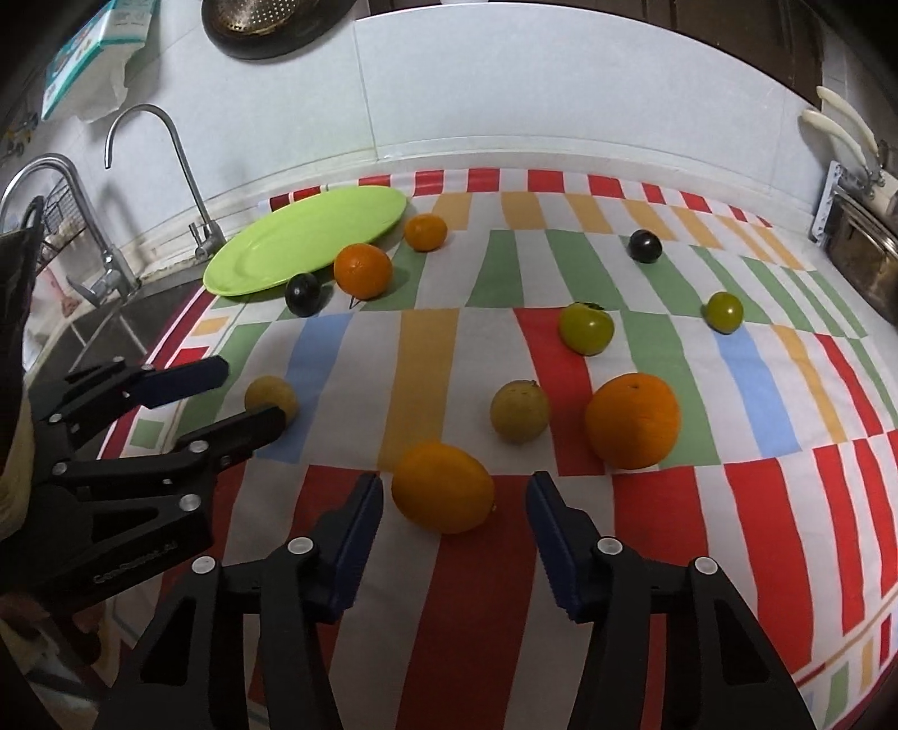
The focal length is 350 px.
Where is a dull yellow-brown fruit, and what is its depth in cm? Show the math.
Pixel: (519, 412)
Edges: (509, 382), (529, 441)
Size in the image = sqrt((529 - 509)**2 + (441 - 382)**2) = 62 px
Real size ~ 2.5 cm
Depth = focal length * real size / size in the image = 350 * 2.5 / 62 = 14.1 cm
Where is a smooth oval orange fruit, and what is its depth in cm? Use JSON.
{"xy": [444, 487], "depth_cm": 11.1}
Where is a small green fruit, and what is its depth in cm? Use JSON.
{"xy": [724, 312], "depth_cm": 16.7}
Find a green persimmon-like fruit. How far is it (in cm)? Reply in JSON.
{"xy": [587, 328], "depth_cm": 16.2}
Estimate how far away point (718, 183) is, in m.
0.31
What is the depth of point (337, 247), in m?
0.28
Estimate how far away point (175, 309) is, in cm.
31.5
